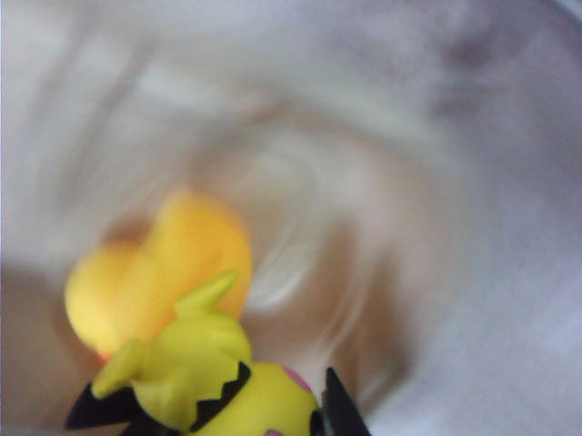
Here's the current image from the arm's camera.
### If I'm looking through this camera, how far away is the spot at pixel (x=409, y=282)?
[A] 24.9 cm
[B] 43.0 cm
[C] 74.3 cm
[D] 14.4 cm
D

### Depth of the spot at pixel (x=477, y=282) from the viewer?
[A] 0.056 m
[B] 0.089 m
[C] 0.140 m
C

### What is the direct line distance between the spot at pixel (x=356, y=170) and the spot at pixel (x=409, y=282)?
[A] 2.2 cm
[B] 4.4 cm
B

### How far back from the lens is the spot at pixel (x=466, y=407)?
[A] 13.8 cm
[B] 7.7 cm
A

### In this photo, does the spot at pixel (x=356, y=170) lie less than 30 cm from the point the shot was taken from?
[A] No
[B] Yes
B

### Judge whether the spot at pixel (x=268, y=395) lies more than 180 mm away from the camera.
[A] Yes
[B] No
B

